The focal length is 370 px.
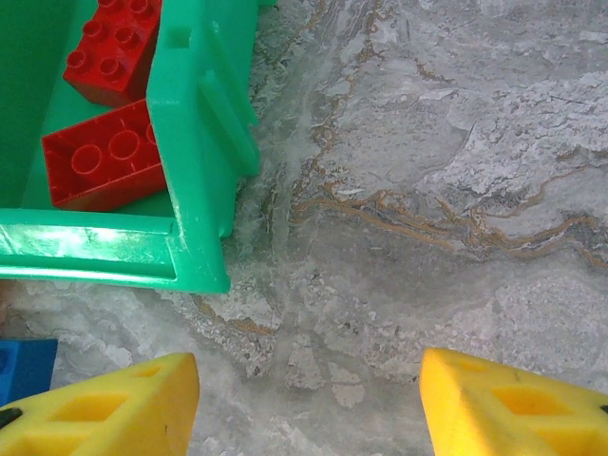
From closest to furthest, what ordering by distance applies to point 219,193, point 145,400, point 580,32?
point 145,400, point 219,193, point 580,32

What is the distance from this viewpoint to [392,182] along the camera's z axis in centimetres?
15.4

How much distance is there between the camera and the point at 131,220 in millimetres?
114

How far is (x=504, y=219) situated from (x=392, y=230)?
1.71 inches

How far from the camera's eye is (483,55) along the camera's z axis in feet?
0.537

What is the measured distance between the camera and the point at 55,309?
0.519 ft

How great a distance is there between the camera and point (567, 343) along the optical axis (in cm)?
13.1

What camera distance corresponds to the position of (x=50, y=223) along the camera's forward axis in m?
0.116

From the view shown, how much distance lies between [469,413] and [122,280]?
0.357ft

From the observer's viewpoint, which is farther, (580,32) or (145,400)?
(580,32)

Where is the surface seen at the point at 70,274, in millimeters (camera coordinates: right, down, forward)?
(-79, 15, 125)

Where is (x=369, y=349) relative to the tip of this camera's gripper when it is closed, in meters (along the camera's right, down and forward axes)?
(0.023, 0.010, 0.045)

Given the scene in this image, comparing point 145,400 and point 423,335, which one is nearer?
point 145,400

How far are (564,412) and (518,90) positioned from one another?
5.48 inches

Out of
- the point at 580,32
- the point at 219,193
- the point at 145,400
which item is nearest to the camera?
the point at 145,400

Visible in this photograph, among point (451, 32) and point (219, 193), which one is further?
point (451, 32)

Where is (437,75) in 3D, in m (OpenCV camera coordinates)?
(0.059, -0.068, 0.164)

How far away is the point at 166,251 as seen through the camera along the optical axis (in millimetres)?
116

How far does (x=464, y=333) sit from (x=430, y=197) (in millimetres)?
54

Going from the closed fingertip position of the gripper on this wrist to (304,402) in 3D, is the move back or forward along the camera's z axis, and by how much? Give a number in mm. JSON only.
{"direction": "forward", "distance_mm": 44}

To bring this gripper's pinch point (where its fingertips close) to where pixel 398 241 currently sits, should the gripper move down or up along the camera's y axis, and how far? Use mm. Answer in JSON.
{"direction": "up", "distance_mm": 30}

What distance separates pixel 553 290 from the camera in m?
0.136

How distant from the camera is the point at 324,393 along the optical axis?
0.137m

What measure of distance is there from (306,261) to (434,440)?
0.079 meters

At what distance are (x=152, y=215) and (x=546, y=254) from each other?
0.523ft

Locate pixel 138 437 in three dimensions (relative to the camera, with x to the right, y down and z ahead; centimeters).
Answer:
(-2.9, 3.6, 6.3)

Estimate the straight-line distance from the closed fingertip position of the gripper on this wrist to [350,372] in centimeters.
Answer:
5.0
